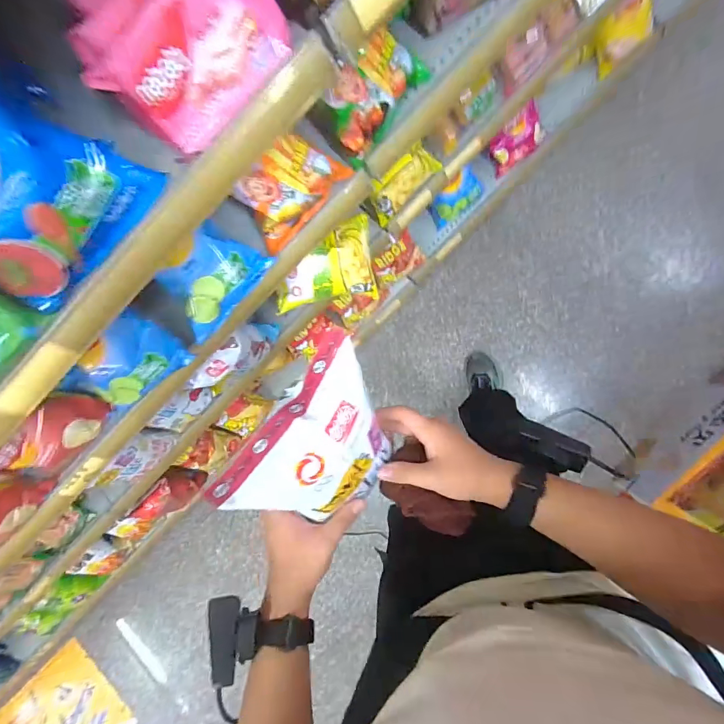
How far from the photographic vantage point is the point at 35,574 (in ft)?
3.269

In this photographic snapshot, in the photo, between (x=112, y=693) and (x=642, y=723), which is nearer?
(x=642, y=723)

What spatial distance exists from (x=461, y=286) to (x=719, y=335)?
730 mm

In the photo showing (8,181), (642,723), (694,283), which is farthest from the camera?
(694,283)

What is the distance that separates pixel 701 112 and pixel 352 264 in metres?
1.308

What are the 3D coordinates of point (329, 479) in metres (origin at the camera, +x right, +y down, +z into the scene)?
(-0.028, 0.103, 0.353)

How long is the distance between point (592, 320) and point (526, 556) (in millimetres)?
950

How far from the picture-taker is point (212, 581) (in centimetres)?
146.1

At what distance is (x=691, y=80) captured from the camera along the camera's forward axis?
125.1 centimetres

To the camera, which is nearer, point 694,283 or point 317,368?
point 317,368

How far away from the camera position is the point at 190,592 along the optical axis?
4.912 feet

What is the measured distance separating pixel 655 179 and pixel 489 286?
0.549 metres

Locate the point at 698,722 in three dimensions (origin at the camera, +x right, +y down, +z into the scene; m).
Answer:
(0.160, 0.171, 0.192)

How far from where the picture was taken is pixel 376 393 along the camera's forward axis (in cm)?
133.5

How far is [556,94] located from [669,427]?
0.954 m

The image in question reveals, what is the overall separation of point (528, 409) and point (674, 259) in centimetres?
59.7

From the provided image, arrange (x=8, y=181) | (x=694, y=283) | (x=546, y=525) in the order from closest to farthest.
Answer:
(x=8, y=181)
(x=546, y=525)
(x=694, y=283)

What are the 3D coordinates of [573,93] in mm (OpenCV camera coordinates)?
(557, -709, 1069)

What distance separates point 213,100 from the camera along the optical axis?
33.4cm

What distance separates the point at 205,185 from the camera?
366 mm

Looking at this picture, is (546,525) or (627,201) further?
(627,201)

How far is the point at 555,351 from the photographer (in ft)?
4.110

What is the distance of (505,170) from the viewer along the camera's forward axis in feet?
3.614
